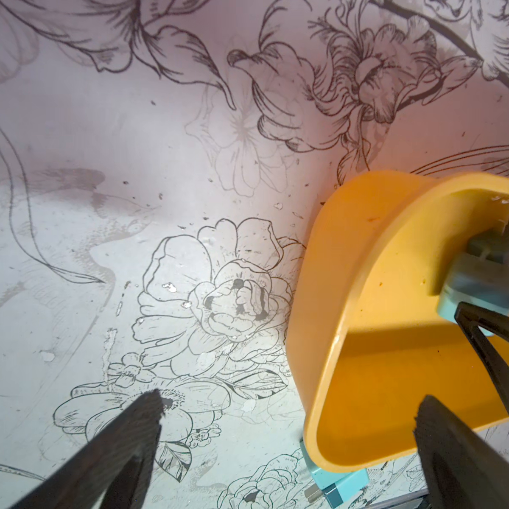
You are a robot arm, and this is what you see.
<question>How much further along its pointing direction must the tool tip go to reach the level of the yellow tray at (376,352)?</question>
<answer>Still 11.0 centimeters.</answer>
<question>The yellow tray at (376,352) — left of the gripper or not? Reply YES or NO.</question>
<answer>NO</answer>
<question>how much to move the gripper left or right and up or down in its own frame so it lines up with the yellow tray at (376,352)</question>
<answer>It's 6.9 centimeters right and 8.6 centimeters down in the gripper's frame.</answer>
